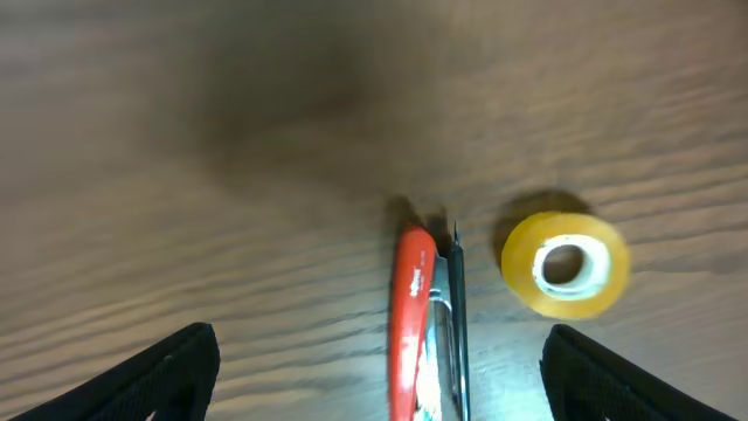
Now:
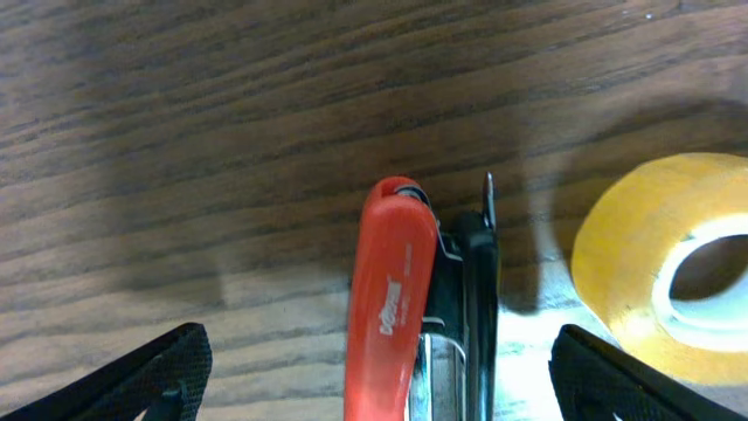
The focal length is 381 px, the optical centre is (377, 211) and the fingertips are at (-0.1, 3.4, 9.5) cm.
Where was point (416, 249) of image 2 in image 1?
[426, 253]
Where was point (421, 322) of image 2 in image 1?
[429, 290]
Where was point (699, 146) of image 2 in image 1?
[550, 208]
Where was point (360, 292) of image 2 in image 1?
[400, 276]
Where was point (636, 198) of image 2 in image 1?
[523, 231]
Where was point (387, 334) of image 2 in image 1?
[414, 295]
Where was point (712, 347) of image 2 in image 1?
[570, 300]
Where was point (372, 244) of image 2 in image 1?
[403, 250]
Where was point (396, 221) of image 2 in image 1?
[416, 240]
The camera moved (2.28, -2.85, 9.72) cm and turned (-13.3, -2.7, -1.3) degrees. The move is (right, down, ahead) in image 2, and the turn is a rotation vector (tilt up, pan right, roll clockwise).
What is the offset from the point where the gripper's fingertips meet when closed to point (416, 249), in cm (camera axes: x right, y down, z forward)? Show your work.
Match in image 1: (426, 253)
Lens distortion: small
Corrected for the turn = (426, 253) rotated by (13.3, 2.7, 1.3) degrees = (445, 165)
Shift in y = 165 - 249 = -84 px
Pixels from centre = 165 - 211 = -46 px
Depth = (focal length * move down - pixels from centre * move ahead) / shift = (381 * (-2.85) - (-46) * 9.72) / (-84) = (-1085.85 - (-447.12)) / (-84) = -638.73 / (-84) = 7.6 cm
Right of the camera = (x - centre x) * depth / focal length = (416 - 377) * 7.6 / 381 = 0.8 cm
Down from the camera = (y - centre y) * depth / focal length = (249 - 211) * 7.6 / 381 = 0.8 cm
Offset = (right, down, depth) - fingertips = (0.8, 0.8, 7.6) - (-0.1, 3.4, 9.5) = (0.9, -2.6, -1.9) cm
Would closing now pinch that exact spot? no
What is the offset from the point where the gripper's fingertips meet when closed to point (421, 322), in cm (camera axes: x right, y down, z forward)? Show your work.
Match in image 1: (429, 290)
Lens distortion: small
Corrected for the turn = (429, 290) rotated by (13.3, 2.7, 1.3) degrees = (445, 202)
Shift in y = 202 - 322 = -120 px
Pixels from centre = 202 - 211 = -9 px
Depth = (focal length * move down - pixels from centre * move ahead) / shift = (381 * (-2.85) - (-9) * 9.72) / (-120) = (-1085.85 - (-87.48)) / (-120) = -998.37 / (-120) = 8.3 cm
Right of the camera = (x - centre x) * depth / focal length = (421 - 377) * 8.3 / 381 = 1.0 cm
Down from the camera = (y - centre y) * depth / focal length = (322 - 211) * 8.3 / 381 = 2.4 cm
Offset = (right, down, depth) - fingertips = (1.0, 2.4, 8.3) - (-0.1, 3.4, 9.5) = (1.1, -1.0, -1.2) cm
Would closing now pinch that exact spot? maybe
